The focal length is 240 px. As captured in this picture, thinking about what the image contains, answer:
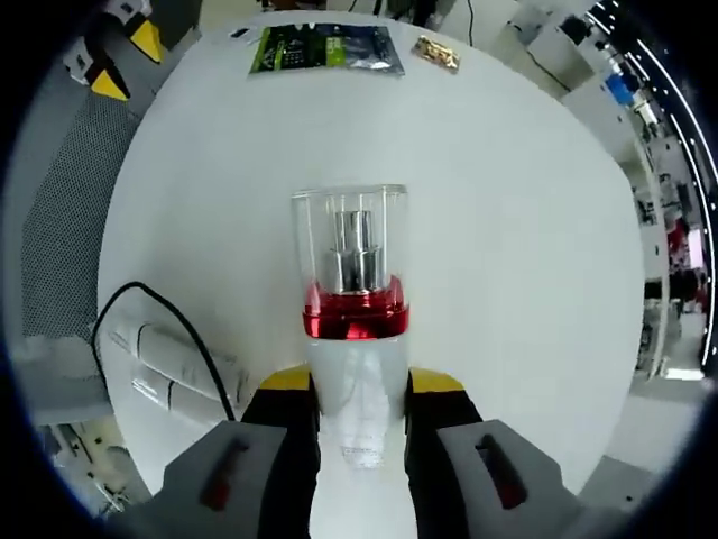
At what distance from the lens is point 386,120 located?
0.178 metres

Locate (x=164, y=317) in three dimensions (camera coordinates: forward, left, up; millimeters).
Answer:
(131, 149, -40)

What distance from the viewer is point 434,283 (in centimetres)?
17.1

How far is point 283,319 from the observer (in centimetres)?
15.0

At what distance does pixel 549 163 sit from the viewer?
22.0 cm

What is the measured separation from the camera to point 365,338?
0.251 feet

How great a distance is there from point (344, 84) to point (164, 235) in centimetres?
20.4

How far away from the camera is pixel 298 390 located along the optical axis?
8.2cm

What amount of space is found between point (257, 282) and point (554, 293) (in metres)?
0.290

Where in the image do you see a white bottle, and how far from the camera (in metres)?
[355, 337], 0.076 metres

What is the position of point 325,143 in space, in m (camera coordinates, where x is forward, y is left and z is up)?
(0.166, 0.027, 0.095)

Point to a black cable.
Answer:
(169,307)

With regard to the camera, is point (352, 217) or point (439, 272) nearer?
point (352, 217)

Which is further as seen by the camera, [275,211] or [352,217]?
[275,211]

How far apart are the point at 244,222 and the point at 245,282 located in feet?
0.137

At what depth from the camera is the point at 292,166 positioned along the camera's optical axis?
160 millimetres

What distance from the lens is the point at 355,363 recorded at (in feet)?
0.259

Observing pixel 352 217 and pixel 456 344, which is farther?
pixel 456 344

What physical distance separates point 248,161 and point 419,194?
0.443 ft
